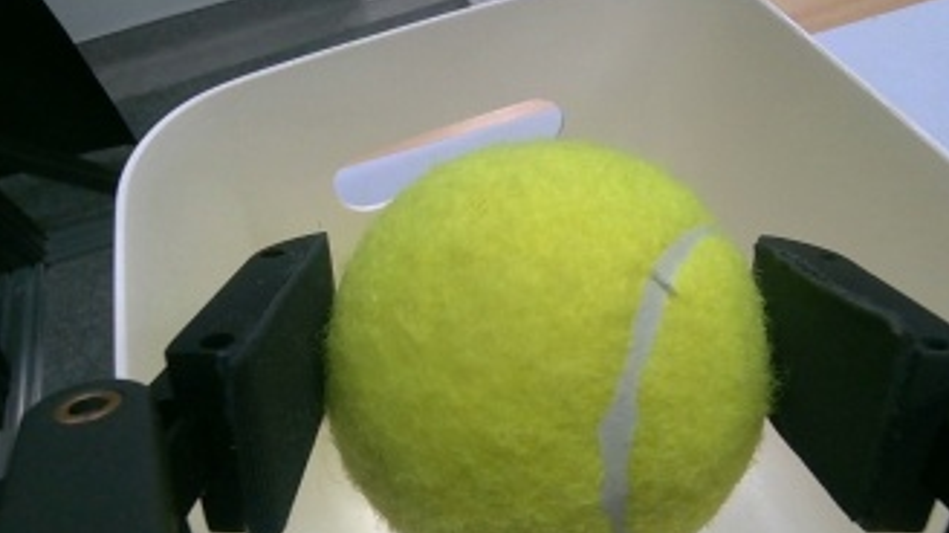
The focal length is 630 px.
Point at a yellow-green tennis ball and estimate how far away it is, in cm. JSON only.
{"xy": [545, 372], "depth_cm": 8.2}
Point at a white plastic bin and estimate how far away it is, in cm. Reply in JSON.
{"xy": [826, 117], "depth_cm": 16.5}
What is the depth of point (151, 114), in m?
1.396
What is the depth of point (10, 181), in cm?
132.6
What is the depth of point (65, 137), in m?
1.167
